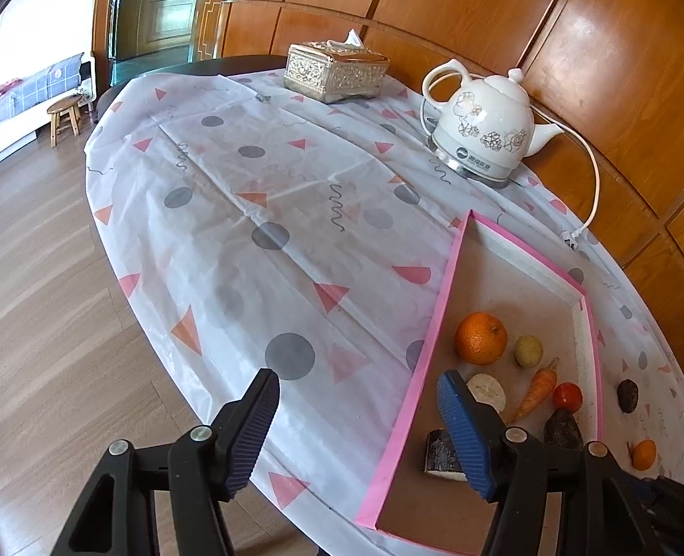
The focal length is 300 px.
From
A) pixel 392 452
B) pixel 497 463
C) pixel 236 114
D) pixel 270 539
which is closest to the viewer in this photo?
pixel 497 463

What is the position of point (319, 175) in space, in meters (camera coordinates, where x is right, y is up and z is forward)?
(-0.024, 0.110, 0.309)

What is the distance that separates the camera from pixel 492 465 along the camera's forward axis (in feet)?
0.19

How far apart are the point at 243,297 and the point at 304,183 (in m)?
0.15

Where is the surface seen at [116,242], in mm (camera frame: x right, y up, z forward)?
(-201, 34, 211)

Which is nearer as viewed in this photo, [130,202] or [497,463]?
[497,463]

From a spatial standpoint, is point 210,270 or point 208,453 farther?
point 210,270

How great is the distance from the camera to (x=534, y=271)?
0.29 m

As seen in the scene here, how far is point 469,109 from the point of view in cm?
35.7

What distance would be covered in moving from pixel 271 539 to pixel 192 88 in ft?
2.91

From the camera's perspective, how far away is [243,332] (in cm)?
18.3

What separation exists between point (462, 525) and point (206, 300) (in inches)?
8.90

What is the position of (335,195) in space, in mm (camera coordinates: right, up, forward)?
(-7, 83, 293)

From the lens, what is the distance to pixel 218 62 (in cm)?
52.9

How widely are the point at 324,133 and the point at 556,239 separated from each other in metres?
0.35

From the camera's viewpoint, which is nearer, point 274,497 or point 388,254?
point 274,497

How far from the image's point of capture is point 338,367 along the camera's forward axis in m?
0.18

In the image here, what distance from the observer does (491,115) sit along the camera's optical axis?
34.3 centimetres

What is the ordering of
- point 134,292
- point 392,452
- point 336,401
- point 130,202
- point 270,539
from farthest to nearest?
1. point 270,539
2. point 130,202
3. point 134,292
4. point 336,401
5. point 392,452

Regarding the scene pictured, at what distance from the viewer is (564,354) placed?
0.24m

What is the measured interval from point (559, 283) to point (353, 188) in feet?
0.86

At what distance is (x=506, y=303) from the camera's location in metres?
0.26

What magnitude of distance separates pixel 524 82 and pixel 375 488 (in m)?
0.63
